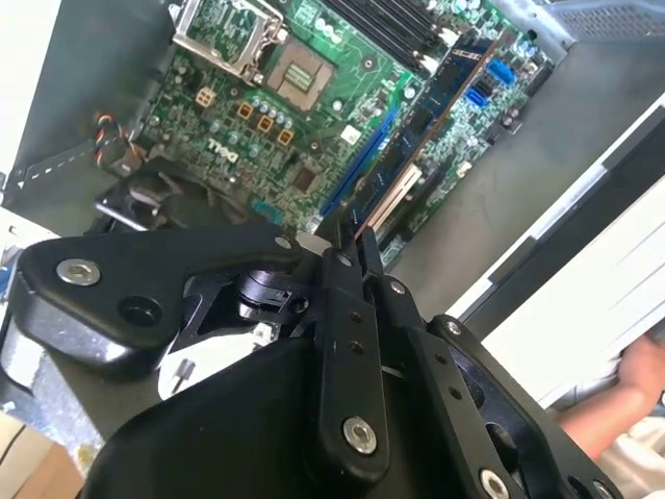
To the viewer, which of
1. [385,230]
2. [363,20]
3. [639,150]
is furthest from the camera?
[385,230]

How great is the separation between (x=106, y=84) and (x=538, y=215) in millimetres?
277

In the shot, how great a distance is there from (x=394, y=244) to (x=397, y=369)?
0.294 m

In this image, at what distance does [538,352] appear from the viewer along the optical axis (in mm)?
466

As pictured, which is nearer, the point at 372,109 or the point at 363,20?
the point at 363,20

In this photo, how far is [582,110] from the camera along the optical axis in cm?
26.2

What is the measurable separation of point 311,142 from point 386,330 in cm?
26.2

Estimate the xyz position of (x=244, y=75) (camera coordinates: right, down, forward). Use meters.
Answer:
(-0.067, -0.132, 0.310)

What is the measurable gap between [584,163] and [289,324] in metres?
0.212

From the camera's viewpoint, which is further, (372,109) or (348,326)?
(372,109)

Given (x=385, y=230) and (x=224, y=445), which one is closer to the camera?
(x=224, y=445)

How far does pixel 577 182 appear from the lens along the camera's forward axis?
0.198 m

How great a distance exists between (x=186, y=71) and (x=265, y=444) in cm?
31.8

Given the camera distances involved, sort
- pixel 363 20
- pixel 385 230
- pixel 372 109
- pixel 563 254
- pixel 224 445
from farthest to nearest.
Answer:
1. pixel 385 230
2. pixel 372 109
3. pixel 363 20
4. pixel 563 254
5. pixel 224 445

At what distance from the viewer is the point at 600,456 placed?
0.686 metres

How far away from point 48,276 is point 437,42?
0.983ft

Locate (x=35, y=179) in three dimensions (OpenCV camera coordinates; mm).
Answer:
(-168, -39, 230)

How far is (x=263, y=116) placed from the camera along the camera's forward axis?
0.323 m

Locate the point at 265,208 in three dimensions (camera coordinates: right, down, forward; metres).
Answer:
(-0.059, -0.036, 0.367)

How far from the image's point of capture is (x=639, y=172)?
18.9cm

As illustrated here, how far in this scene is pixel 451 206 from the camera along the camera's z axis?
13.78 inches

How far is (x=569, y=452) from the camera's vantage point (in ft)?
0.275

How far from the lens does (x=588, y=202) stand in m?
0.197
